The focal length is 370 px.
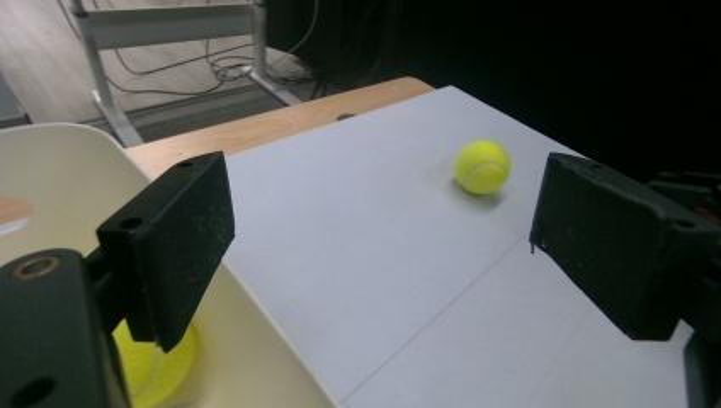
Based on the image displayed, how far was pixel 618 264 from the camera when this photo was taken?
0.07m

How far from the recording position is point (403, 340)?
29.8 cm

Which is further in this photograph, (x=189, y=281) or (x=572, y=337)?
(x=572, y=337)

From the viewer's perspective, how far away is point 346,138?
1.705 feet

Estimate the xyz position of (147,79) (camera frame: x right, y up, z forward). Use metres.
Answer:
(-1.120, 0.658, 1.927)

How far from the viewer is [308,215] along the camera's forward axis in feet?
1.28

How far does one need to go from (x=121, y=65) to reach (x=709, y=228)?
2.47 meters

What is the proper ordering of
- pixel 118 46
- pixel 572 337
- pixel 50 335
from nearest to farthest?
pixel 50 335
pixel 572 337
pixel 118 46

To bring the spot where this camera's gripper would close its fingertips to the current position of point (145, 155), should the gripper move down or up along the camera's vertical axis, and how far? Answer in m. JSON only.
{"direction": "up", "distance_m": 0.062}

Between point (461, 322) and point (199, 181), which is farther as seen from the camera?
point (461, 322)

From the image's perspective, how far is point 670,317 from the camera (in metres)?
0.07

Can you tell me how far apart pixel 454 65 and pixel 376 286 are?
4.230 ft

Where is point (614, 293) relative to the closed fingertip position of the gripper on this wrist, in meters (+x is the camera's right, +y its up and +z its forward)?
(0.043, -0.017, -0.036)

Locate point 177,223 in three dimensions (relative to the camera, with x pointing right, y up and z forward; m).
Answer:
(-0.037, -0.004, 0.074)

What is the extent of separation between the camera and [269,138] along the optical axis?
526 millimetres

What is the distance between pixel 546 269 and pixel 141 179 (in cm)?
38.0

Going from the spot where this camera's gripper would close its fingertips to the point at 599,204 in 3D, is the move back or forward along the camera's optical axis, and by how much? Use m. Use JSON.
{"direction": "back", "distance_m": 0.033}

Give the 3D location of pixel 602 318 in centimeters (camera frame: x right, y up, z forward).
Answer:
(23.4, -11.1, 35.3)

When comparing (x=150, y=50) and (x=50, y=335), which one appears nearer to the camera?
(x=50, y=335)

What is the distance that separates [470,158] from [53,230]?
390mm

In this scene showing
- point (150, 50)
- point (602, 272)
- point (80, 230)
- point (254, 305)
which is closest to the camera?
point (602, 272)

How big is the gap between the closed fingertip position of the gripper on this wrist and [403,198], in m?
0.33

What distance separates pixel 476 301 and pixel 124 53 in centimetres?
247.1

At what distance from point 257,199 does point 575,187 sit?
349 mm

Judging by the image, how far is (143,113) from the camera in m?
1.69

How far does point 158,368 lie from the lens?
0.23m

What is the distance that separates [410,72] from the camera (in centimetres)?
162.1
